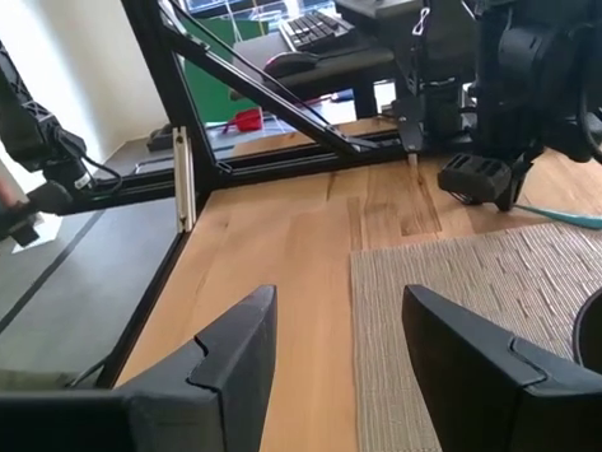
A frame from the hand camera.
Input: Would the utensil at x=567, y=217 remain out ahead of the end effector after it moves 20 inches forward? Write 1 for yes and 0 for no.
Output: 0
Input: Is the utensil at x=567, y=217 positioned to the left or right of the gripper in this frame?
Output: right
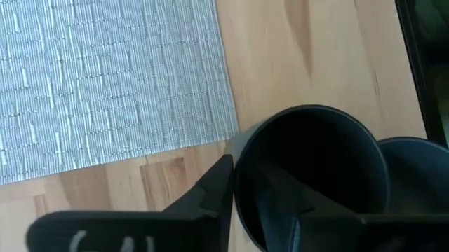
Input: Would the black bowl at x=421, y=174 remain out ahead of the end effector after it moves 2.5 inches forward? Write 1 for yes and 0 for no.
Output: 1
Input: Is the black bowl at x=421, y=174 positioned to the left or right of the gripper in this frame?
Output: right
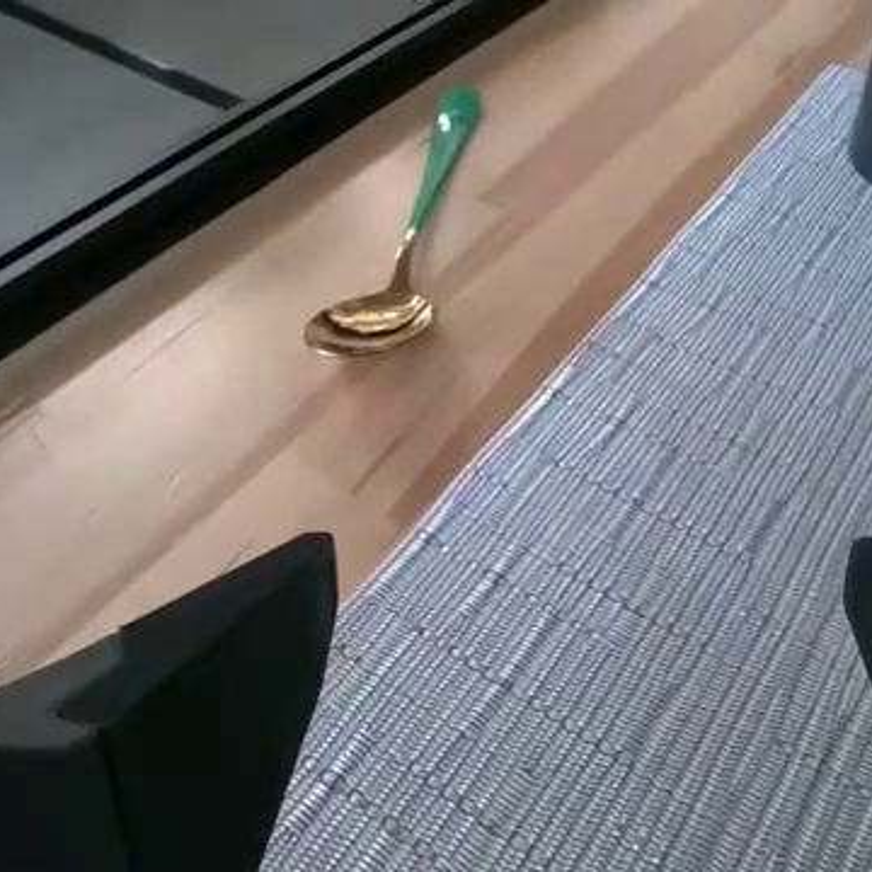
Input: Would the spoon at x=381, y=316 remain out ahead of the end effector after it moves 4 inches forward? Write 1 for yes and 0 for no.
Output: 1
Input: Is the spoon at x=381, y=316 positioned to the left or right of the gripper in this frame?
Output: left
